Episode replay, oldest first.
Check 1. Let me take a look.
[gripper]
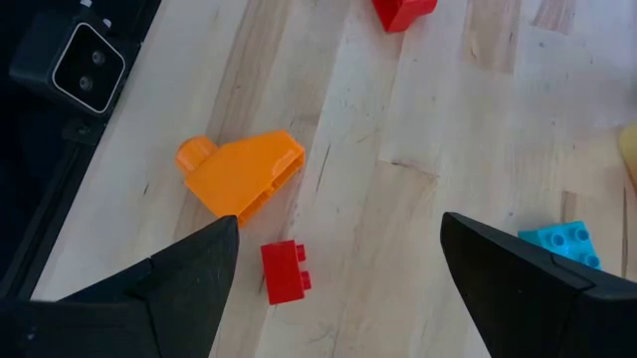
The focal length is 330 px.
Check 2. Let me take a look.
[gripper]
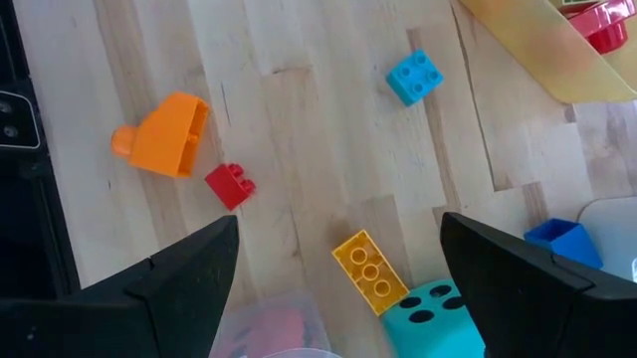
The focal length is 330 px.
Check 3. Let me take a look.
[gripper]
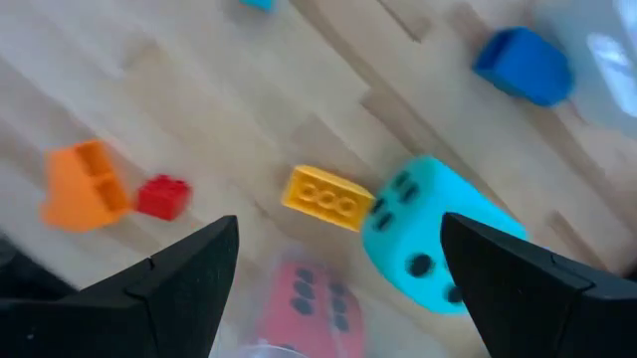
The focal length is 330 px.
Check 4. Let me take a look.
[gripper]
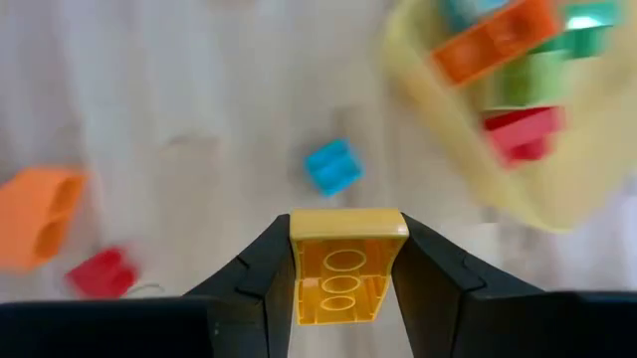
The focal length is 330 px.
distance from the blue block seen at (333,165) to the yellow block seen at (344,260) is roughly 141 millimetres
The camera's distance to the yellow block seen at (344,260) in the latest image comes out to 95 millimetres.
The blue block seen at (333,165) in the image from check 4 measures 36 millimetres across.
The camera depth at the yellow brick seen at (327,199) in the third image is 253 millimetres.
